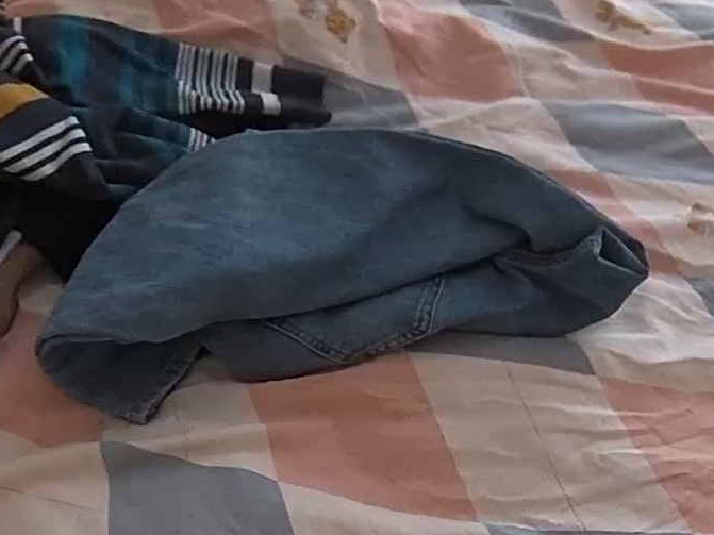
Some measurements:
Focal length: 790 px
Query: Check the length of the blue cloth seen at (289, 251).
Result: 395 millimeters
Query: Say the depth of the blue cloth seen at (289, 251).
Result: 554 millimeters
